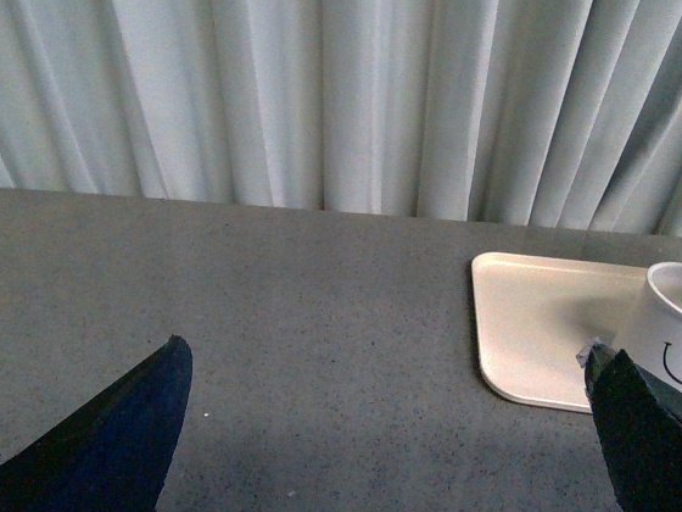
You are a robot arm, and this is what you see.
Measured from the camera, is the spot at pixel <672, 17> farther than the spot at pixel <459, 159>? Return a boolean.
false
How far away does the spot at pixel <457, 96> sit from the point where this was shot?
22.5 inches
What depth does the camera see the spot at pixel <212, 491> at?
12.7 inches
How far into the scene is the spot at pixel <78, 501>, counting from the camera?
2.6 inches
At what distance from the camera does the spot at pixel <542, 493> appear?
12.9 inches
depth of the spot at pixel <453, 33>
21.2 inches
